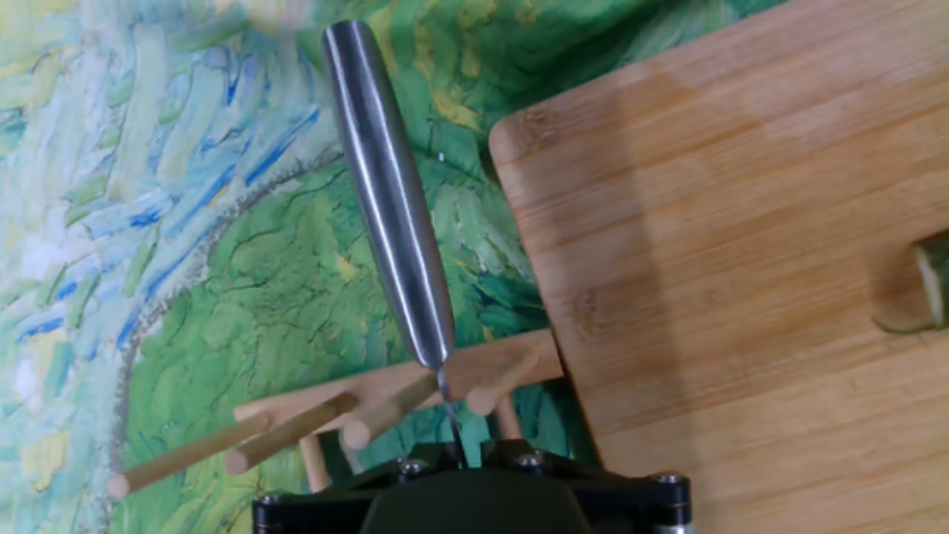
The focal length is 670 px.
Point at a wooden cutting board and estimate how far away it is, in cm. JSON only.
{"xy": [727, 178], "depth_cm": 26.3}
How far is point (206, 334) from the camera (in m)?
0.335
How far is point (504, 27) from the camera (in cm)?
26.7
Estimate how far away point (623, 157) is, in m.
0.271
